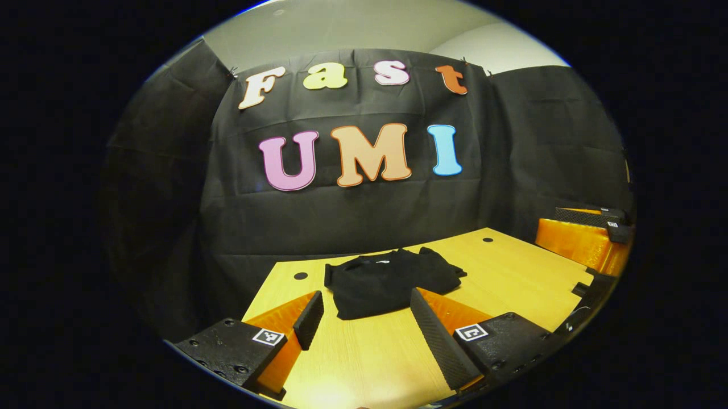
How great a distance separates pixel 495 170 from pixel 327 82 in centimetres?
101.1

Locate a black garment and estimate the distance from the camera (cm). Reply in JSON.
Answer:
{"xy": [392, 281], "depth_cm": 46.4}

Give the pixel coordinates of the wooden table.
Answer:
(512,272)

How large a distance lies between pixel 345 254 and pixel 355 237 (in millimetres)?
107

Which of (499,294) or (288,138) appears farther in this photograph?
(288,138)

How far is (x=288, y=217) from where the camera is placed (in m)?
0.777

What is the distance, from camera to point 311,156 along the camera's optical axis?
753mm

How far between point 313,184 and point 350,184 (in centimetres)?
16.6

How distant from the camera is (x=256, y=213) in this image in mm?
755

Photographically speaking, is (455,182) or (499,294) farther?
(455,182)

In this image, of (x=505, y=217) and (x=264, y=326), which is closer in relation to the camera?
(x=264, y=326)

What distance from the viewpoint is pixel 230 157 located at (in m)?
0.717

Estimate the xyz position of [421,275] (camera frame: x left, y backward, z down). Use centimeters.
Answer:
(-16.5, -46.1, 22.1)

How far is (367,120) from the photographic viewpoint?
28.98 inches

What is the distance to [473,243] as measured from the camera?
0.641m

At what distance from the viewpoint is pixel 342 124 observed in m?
0.736

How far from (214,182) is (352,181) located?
29.10 inches

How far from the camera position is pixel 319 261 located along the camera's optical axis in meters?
0.674

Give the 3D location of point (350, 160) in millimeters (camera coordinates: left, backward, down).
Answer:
(60, -752, -228)
